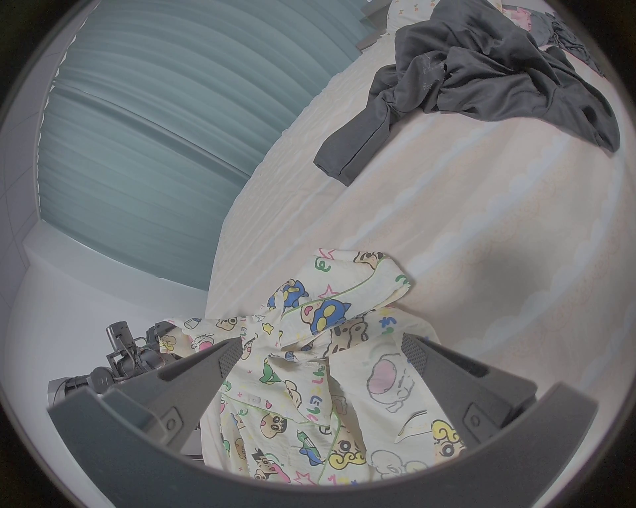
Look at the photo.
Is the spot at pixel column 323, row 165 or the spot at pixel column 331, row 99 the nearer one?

the spot at pixel column 323, row 165

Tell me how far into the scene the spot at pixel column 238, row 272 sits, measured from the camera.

I'd say 48.0 centimetres.

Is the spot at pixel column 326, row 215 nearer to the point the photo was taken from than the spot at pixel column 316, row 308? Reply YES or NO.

NO

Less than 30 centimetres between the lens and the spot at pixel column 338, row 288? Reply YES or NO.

YES

